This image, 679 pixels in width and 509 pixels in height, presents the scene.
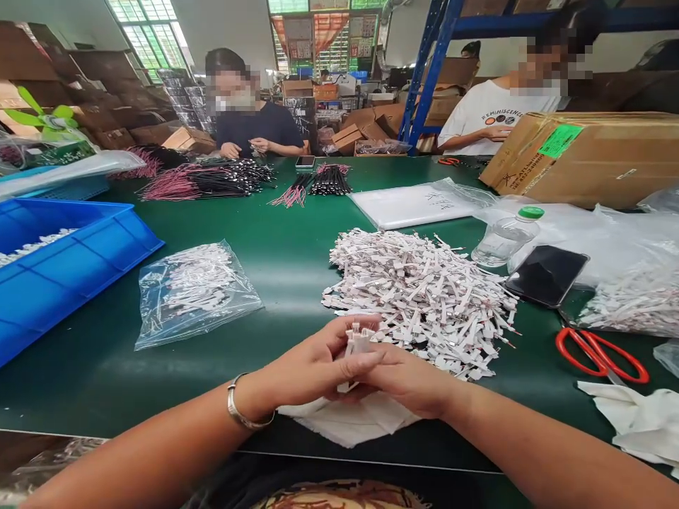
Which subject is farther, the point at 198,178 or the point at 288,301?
the point at 198,178

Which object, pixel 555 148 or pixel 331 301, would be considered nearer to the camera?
pixel 331 301

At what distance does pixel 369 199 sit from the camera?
65.6 centimetres

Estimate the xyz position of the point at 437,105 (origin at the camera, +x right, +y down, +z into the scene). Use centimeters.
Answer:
(70.4, -143.2, 161.8)

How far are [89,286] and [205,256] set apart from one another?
7.95 inches

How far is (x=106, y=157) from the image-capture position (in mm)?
657

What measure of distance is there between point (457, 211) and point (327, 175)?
43.8 centimetres

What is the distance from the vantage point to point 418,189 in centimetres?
71.2

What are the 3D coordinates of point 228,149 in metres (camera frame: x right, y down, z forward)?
(-0.493, -0.615, 0.930)

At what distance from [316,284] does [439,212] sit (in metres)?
0.423

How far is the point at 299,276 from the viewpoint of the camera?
442mm

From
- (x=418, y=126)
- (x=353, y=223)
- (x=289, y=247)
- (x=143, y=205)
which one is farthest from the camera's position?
(x=418, y=126)

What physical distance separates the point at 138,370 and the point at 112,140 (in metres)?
3.925

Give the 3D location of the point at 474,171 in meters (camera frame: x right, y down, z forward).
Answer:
(0.546, -0.451, 0.933)

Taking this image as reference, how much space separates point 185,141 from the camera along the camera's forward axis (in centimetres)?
225.3

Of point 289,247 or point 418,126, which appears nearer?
point 289,247

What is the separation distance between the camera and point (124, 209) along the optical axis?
0.398 m

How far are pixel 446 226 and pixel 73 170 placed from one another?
111.4 centimetres

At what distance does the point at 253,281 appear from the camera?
1.430 feet

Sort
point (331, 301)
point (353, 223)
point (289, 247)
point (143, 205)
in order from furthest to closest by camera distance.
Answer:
point (143, 205) → point (353, 223) → point (289, 247) → point (331, 301)

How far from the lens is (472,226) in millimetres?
596

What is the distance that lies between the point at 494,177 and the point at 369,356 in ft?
2.787

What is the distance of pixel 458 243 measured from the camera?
539mm
